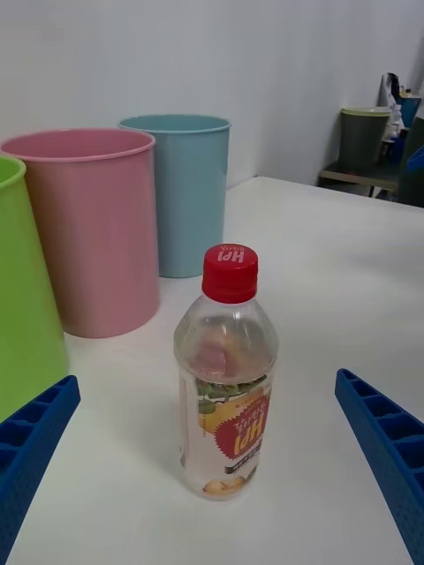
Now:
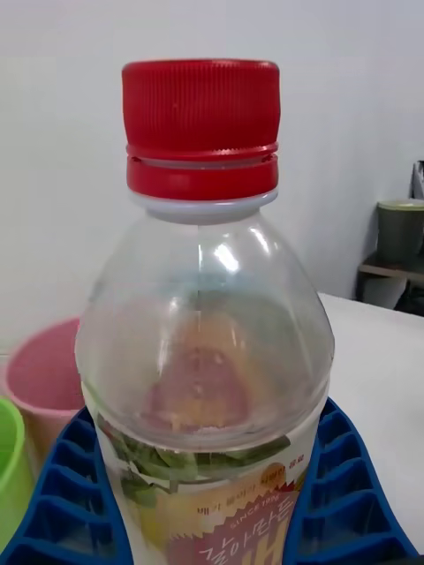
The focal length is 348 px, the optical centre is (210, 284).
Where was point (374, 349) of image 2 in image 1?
[320, 216]
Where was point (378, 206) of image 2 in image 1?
[342, 111]
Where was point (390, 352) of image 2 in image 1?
[334, 218]
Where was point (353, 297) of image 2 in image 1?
hidden
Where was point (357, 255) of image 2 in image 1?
[318, 159]
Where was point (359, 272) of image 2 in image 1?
[320, 177]
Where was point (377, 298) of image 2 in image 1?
hidden
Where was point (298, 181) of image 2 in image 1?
[261, 61]
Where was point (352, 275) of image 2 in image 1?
[312, 179]
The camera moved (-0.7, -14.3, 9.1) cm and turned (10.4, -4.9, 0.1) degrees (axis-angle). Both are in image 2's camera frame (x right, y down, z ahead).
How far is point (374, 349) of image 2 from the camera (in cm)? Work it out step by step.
Same point in image 1: (320, 216)
Lens distortion: small
With the camera's turn undone = (320, 216) rotated by (-10.4, 4.9, -0.1) degrees = (351, 279)
Disparity in y = 279 - 349 = -70 px
Pixels from centre = 279 - 284 = -5 px
Depth = (focal length * move down - pixels from centre * move ahead) / disparity = (348 * (-14.3) - (-5) * 9.1) / (-70) = (-4976.4 - (-45.5)) / (-70) = -4930.9 / (-70) = 70.4 cm
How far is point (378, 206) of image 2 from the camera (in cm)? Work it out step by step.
Same point in image 1: (342, 111)
Lens distortion: small
With the camera's turn undone = (342, 111) rotated by (-10.4, 4.9, -0.1) degrees = (366, 179)
Disparity in y = 179 - 206 = -27 px
Pixels from centre = 179 - 284 = -105 px
Depth = (focal length * move down - pixels from centre * move ahead) / disparity = (348 * (-14.3) - (-105) * 9.1) / (-27) = (-4976.4 - (-955.5)) / (-27) = -4020.9 / (-27) = 148.9 cm
